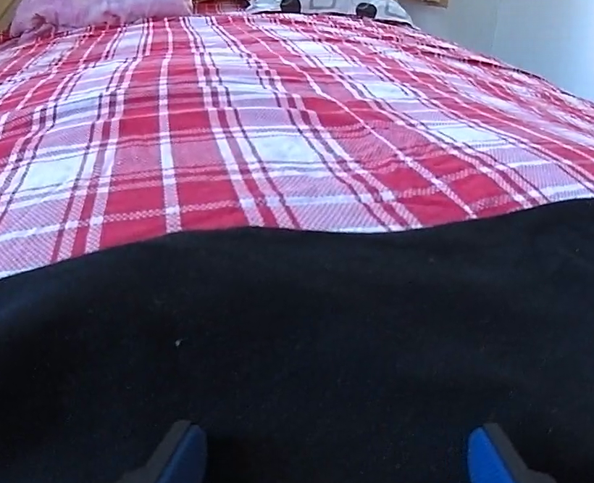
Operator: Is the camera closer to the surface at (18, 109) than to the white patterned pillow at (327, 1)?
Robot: yep
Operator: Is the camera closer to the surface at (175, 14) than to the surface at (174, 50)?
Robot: nope
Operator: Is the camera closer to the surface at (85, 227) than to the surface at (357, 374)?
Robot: nope
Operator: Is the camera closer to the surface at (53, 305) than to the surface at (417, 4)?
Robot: yep
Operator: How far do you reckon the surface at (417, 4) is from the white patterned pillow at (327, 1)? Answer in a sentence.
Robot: I get 70.1 centimetres.
